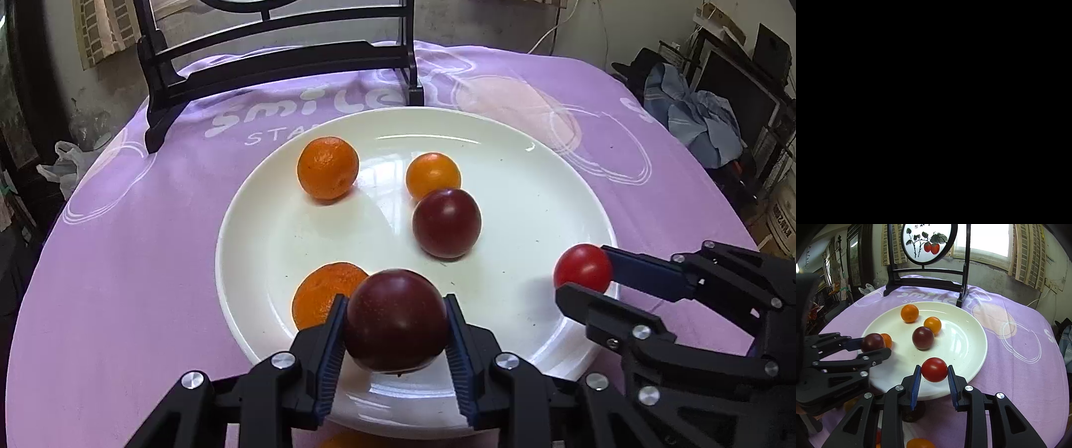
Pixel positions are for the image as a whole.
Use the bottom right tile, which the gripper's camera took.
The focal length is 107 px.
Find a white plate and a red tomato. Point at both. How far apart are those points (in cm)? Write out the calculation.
White plate: at (961, 341), depth ≈ 21.2 cm
Red tomato: at (934, 369), depth ≈ 11.0 cm
Difference across the image ≈ 6.3 cm
Depth difference = 21.2 - 11.0 = 10.2 cm
Total distance = √(difference across the image² + depth difference²) = √(6.3² + 10.2²) = 12.0 cm
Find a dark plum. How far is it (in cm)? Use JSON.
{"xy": [923, 337], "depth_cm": 18.0}
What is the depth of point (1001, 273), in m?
0.640
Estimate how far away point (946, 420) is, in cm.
12.1
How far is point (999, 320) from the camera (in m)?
0.268
